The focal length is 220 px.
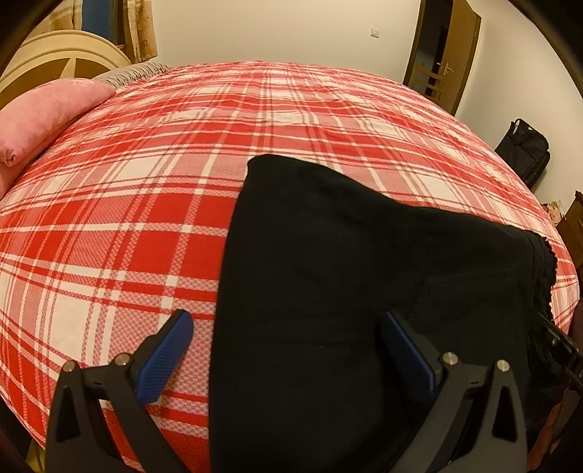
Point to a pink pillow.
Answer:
(39, 120)

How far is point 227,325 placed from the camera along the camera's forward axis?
10.4cm

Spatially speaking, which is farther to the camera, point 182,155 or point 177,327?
point 182,155

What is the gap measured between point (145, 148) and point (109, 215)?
120mm

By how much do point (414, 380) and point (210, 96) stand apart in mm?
514

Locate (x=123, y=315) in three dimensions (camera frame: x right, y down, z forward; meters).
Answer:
(-0.097, 0.041, 0.104)

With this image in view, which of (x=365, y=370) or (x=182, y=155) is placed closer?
(x=365, y=370)

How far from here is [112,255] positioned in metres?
0.125

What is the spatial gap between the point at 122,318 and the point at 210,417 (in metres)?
0.077

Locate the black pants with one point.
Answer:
(328, 308)

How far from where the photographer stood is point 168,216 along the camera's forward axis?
15.2 cm

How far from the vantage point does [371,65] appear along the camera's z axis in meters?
1.570

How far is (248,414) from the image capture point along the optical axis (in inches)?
3.12

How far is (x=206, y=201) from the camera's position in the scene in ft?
0.544

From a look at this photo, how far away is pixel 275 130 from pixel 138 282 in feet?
0.807

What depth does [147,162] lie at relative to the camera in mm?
197

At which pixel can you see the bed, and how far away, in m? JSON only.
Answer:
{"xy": [153, 203], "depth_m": 0.158}

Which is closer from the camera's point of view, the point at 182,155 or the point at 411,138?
the point at 182,155

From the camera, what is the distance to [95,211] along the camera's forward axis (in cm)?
14.8

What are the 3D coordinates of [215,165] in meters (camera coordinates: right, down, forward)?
(-0.067, -0.080, 0.198)
